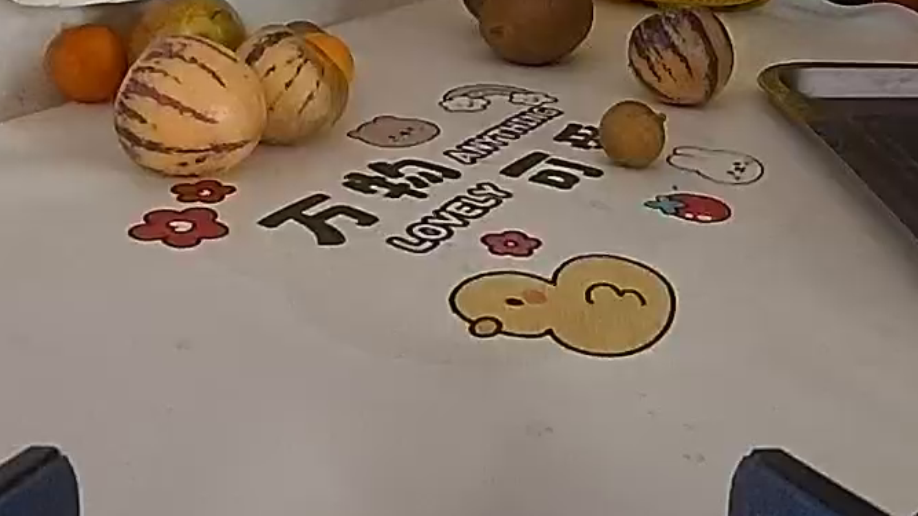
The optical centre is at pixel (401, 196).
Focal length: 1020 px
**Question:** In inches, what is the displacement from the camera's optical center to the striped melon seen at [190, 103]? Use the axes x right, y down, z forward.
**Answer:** [-2.8, -1.4, 13.2]

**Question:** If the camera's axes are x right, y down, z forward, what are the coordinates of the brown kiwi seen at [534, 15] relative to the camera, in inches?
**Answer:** [2.6, -3.8, 19.8]

